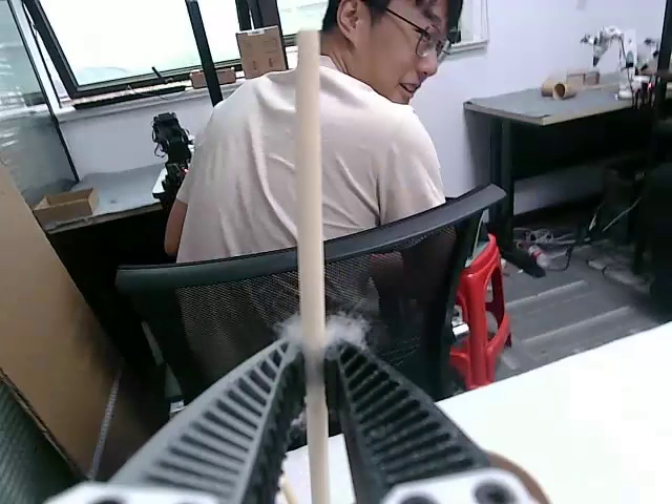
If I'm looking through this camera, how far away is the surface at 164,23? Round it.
approximately 194 centimetres

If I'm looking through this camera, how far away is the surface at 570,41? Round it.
approximately 239 centimetres

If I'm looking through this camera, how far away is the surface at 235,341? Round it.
approximately 63 centimetres

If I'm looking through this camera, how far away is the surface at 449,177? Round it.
approximately 251 centimetres

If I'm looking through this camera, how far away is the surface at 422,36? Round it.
approximately 73 centimetres

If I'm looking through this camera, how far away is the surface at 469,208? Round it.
approximately 62 centimetres

